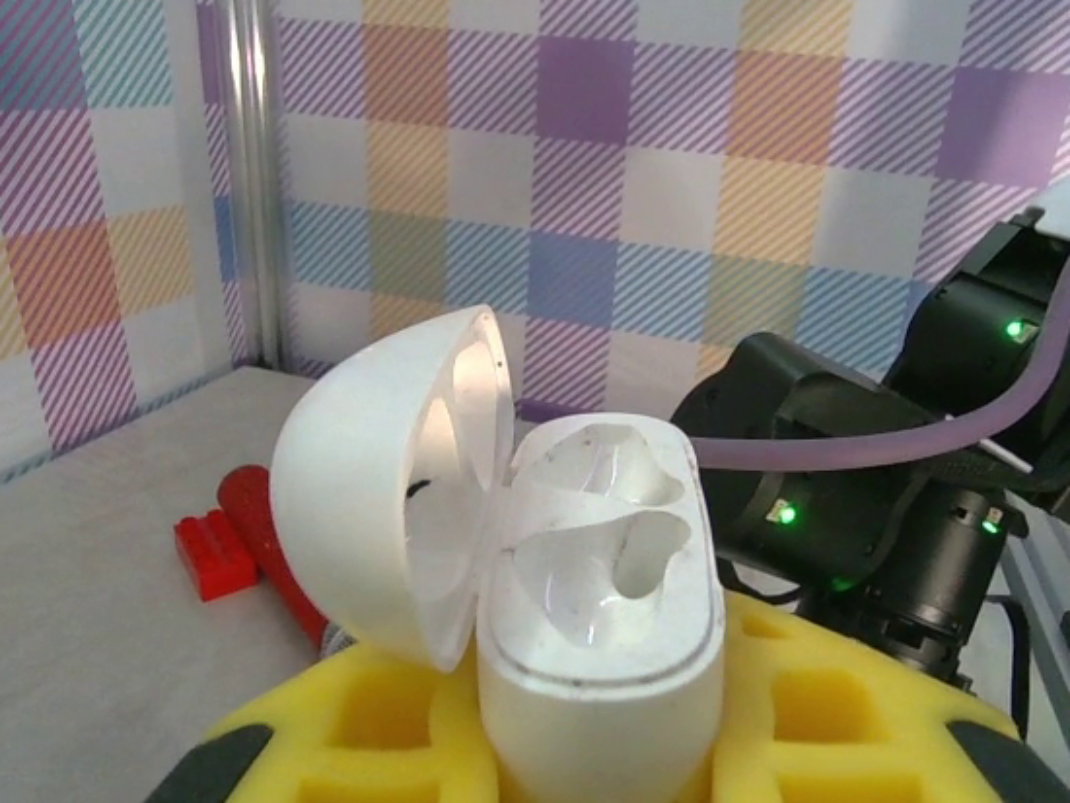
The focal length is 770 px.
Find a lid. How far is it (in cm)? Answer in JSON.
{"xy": [392, 453], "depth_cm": 5.7}
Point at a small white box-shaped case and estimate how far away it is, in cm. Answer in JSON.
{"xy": [574, 547], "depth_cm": 6.7}
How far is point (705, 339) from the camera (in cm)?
72.9
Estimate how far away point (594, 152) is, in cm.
70.1
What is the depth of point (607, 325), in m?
0.75
